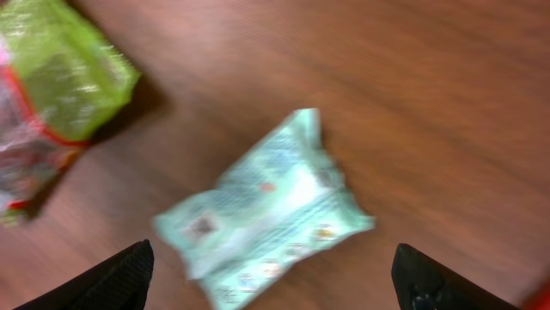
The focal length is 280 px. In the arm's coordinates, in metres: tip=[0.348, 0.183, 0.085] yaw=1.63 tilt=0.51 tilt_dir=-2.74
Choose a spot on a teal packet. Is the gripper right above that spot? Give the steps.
Teal packet: at (279, 211)
Going straight down, the gripper lands at: (296, 218)
Offset right in the picture ~ -0.011 m
Offset up in the picture ~ 0.004 m
Picture right, in the arm's axes = (cos(yaw), sin(yaw)) = (cos(1.63), sin(1.63)) = (-0.059, 0.998)
Picture up, in the arm's axes = (-sin(yaw), cos(yaw)) = (-0.998, -0.059)
Move = offset right * picture right + offset up * picture up = -0.011 * (-0.059, 0.998) + 0.004 * (-0.998, -0.059) = (-0.003, -0.011) m
Target = tip + move = (0.348, 0.183) + (-0.003, -0.011) = (0.345, 0.172) m
Distance to move = sqrt((-0.003)**2 + (-0.011)**2) = 0.011 m
Lined up (within 0.02 m)? 0.011 < 0.02, so yes
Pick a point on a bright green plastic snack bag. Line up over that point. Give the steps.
Bright green plastic snack bag: at (67, 77)
Going straight down, the gripper lands at: (296, 218)
Offset right in the picture ~ -0.165 m
Offset up in the picture ~ 0.094 m
Picture right, in the arm's axes = (cos(yaw), sin(yaw)) = (cos(1.63), sin(1.63)) = (-0.059, 0.998)
Picture up, in the arm's axes = (-sin(yaw), cos(yaw)) = (-0.998, -0.059)
Move = offset right * picture right + offset up * picture up = -0.165 * (-0.059, 0.998) + 0.094 * (-0.998, -0.059) = (-0.084, -0.170) m
Target = tip + move = (0.348, 0.183) + (-0.084, -0.170) = (0.264, 0.013) m
Distance to move = sqrt((-0.084)**2 + (-0.170)**2) = 0.190 m
Already lined up (within 0.02 m)? 0.190 >= 0.02, so no
